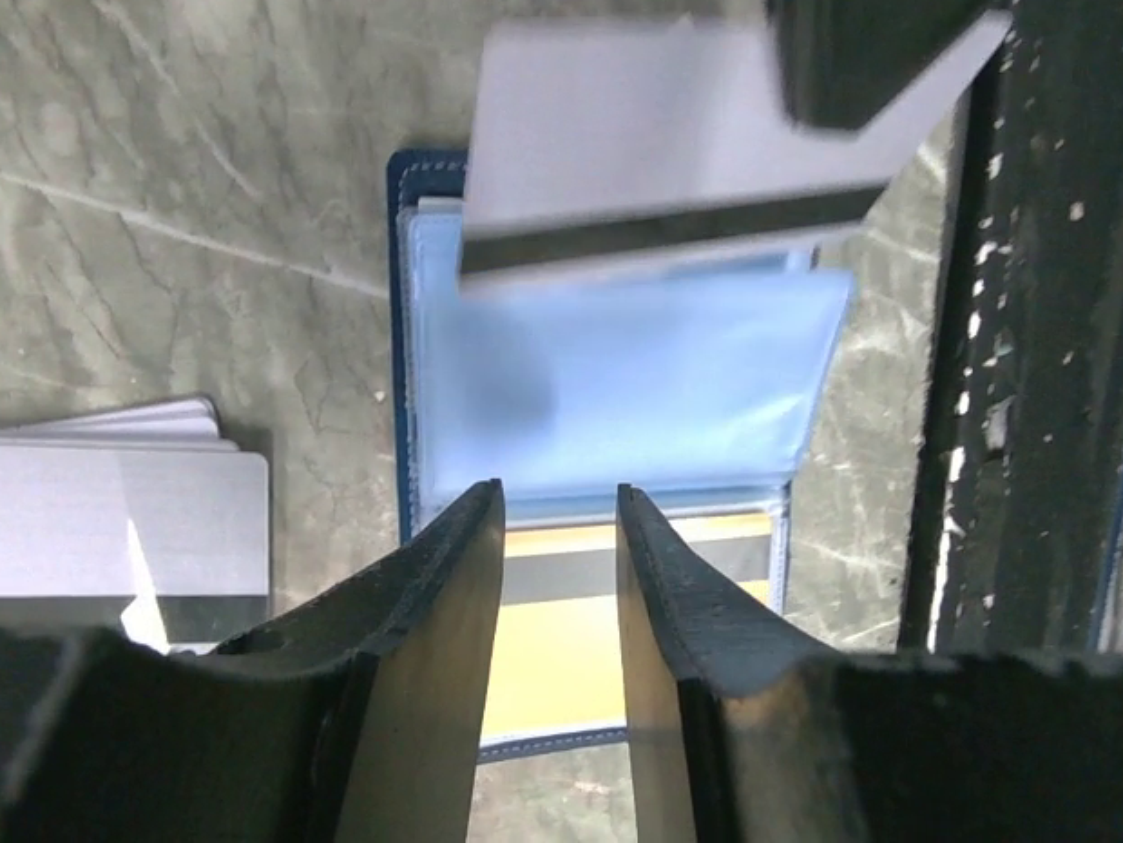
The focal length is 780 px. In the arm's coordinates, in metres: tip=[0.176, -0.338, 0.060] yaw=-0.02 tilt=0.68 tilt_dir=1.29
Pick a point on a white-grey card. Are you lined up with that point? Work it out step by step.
White-grey card: pixel (638, 145)
Spot straight below the gripper: (532, 449)
Offset right in the image ≈ 0.011 m
Offset up in the image ≈ 0.064 m
Image right, in the arm's axes = (cos(yaw), sin(yaw)) = (cos(-0.02), sin(-0.02)) = (1.000, -0.020)
Image up, in the arm's axes = (-sin(yaw), cos(yaw)) = (0.020, 1.000)
Move = offset right · image right + offset up · image up = 0.011 · (1.000, -0.020) + 0.064 · (0.020, 1.000) = (0.012, 0.064) m
Goal = tip + move = (0.176, -0.338) + (0.012, 0.064) = (0.188, -0.274) m
Distance to move = √(0.012² + 0.064²) = 0.065 m
Lined up (within 0.02 m)? 0.065 ≥ 0.02, so no
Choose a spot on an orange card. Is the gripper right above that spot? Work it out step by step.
Orange card: pixel (567, 653)
Spot straight below the gripper: (532, 449)
Offset right in the image ≈ 0.010 m
Offset up in the image ≈ -0.057 m
Image right, in the arm's axes = (cos(yaw), sin(yaw)) = (cos(-0.02), sin(-0.02)) = (1.000, -0.020)
Image up, in the arm's axes = (-sin(yaw), cos(yaw)) = (0.020, 1.000)
Move = offset right · image right + offset up · image up = 0.010 · (1.000, -0.020) + (-0.057) · (0.020, 1.000) = (0.009, -0.057) m
Goal = tip + move = (0.176, -0.338) + (0.009, -0.057) = (0.185, -0.395) m
Distance to move = √(0.009² + (-0.057)²) = 0.058 m
Lined up (within 0.02 m)? 0.058 ≥ 0.02, so no
